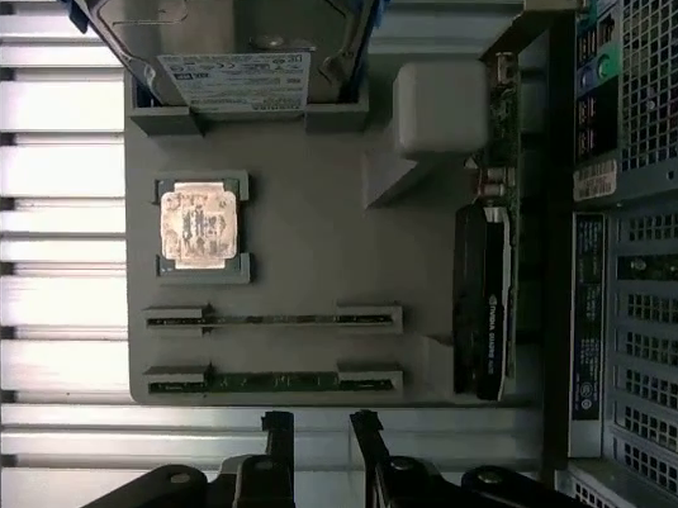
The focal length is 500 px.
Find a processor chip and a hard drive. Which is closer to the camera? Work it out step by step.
Processor chip: pixel (198, 213), depth ~ 28.1 cm
Hard drive: pixel (214, 38), depth ~ 18.5 cm
Depths: 18.5 < 28.1
Closer: hard drive
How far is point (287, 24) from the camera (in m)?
0.176
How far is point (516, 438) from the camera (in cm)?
30.1
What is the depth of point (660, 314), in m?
0.243
